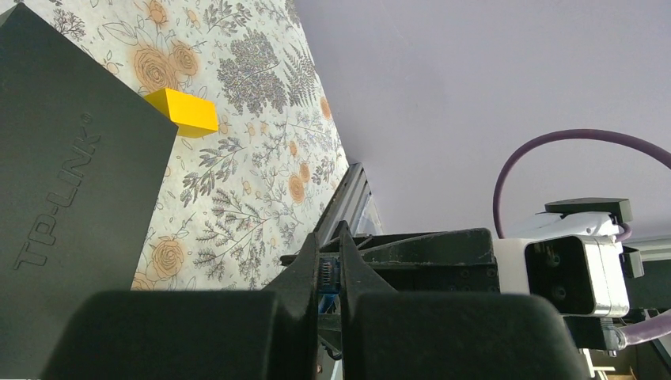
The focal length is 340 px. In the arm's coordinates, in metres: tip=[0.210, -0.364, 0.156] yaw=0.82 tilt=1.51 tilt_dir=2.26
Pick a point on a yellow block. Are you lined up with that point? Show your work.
Yellow block: pixel (187, 110)
Going straight down, the gripper lands at: (136, 270)
Offset right in the image ≈ -0.001 m
Offset up in the image ≈ 0.123 m
Image right, in the arm's axes = (cos(yaw), sin(yaw)) = (cos(0.82), sin(0.82)) = (0.682, 0.731)
Image up, in the arm's axes = (-sin(yaw), cos(yaw)) = (-0.731, 0.682)
Move = offset right * image right + offset up * image up = -0.001 * (0.682, 0.731) + 0.123 * (-0.731, 0.682) = (-0.091, 0.083) m
New position = tip + move = (0.210, -0.364) + (-0.091, 0.083) = (0.119, -0.281) m
Length of the move = sqrt((-0.091)^2 + 0.083^2) = 0.123 m
Lined up (within 0.02 m)? 0.123 >= 0.02, so no
